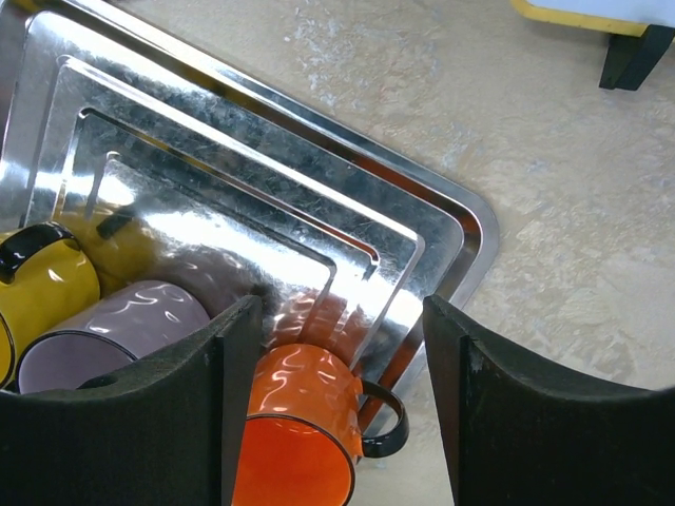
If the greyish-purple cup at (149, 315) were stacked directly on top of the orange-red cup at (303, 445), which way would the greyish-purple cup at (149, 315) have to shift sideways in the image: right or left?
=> right
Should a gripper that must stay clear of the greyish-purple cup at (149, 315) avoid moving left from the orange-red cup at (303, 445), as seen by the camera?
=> yes
